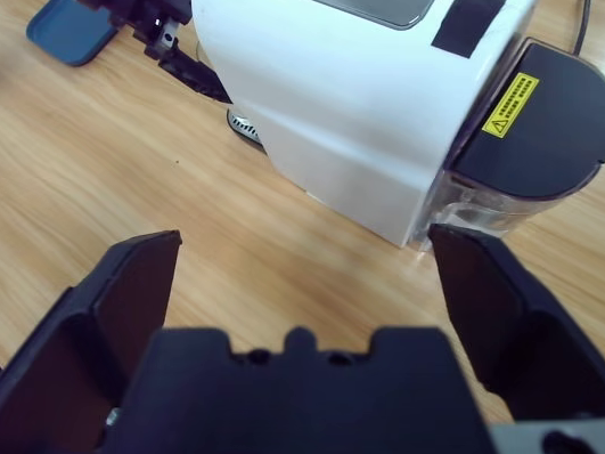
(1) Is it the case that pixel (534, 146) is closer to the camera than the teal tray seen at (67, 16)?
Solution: Yes
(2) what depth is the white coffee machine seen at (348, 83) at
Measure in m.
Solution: 0.198 metres
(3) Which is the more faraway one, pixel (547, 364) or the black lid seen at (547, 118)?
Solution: The black lid seen at (547, 118)
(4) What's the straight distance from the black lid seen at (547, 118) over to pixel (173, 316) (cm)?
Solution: 37.3 centimetres
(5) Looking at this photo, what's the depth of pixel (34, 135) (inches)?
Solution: 19.6 inches
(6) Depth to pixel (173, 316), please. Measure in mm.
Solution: 374 millimetres
